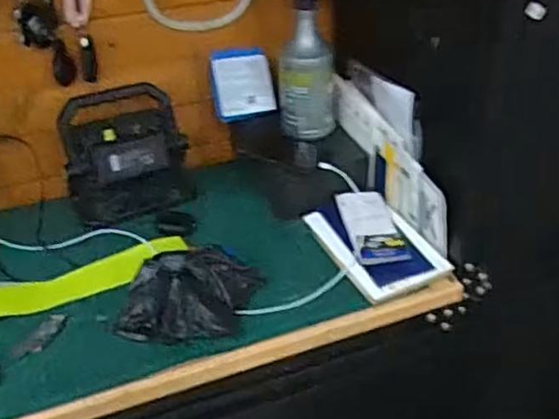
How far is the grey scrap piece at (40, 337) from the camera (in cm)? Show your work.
Edges: (17, 359), (65, 314)
True span ~ 9.0 cm
Span in pixels = sqrt((65 - 17)**2 + (359 - 314)**2) = 66 px
Focal length ~ 650 px
Depth = focal length * true span / span in pixels = 650 * 9.0 / 66 = 88.6 cm
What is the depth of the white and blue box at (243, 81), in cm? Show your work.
Edges: (233, 48), (246, 119)
True span ~ 12.6 cm
Span in pixels = sqrt((246 - 233)**2 + (119 - 48)**2) = 72 px
Depth = focal length * true span / span in pixels = 650 * 12.6 / 72 = 113.8 cm
